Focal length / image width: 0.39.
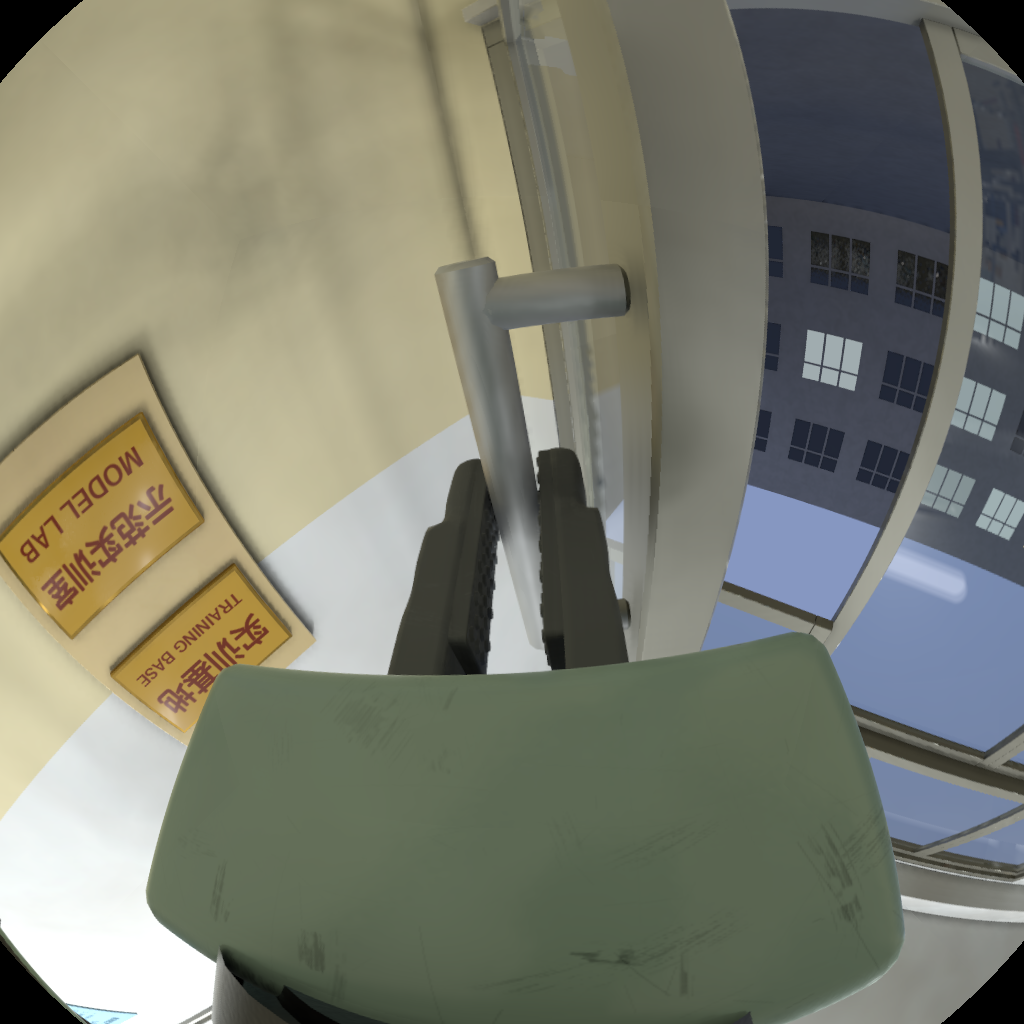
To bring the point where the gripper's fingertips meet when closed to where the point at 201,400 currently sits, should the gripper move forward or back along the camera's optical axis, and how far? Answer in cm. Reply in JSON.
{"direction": "forward", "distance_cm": 17.3}

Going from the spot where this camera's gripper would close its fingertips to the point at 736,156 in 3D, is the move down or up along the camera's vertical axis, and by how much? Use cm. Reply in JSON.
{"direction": "up", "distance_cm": 2.9}

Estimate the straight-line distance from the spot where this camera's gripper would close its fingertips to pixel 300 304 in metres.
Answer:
0.38

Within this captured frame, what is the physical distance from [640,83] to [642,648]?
5.13 inches

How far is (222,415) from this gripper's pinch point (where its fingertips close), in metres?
0.36

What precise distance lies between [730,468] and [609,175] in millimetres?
61

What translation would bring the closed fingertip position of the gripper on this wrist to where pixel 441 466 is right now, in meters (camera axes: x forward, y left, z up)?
(0.460, 0.108, 0.044)

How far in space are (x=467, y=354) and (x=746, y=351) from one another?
51mm

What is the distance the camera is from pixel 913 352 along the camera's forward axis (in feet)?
23.84

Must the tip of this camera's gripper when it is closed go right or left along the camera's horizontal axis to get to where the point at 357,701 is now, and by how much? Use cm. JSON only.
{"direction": "left", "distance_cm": 2.1}

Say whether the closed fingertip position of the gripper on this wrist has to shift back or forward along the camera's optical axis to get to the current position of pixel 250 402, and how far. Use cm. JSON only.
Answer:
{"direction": "forward", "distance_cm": 21.6}

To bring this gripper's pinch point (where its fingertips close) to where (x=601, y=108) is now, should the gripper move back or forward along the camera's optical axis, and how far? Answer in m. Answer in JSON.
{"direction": "back", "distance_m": 0.090}

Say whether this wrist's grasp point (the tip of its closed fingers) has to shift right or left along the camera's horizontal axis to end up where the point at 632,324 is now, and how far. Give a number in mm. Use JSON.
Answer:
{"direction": "right", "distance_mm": 20}

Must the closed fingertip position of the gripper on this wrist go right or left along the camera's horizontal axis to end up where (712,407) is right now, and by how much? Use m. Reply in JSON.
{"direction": "right", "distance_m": 0.033}

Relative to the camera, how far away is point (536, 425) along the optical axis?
64.4cm

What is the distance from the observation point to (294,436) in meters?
0.40

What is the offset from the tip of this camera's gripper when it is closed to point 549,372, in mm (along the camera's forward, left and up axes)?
(430, -52, 180)

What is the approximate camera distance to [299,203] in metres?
0.30

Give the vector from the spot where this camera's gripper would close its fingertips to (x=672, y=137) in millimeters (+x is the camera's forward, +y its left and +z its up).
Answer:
(-97, -20, 29)

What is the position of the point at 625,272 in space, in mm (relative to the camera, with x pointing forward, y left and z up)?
(64, -21, 44)
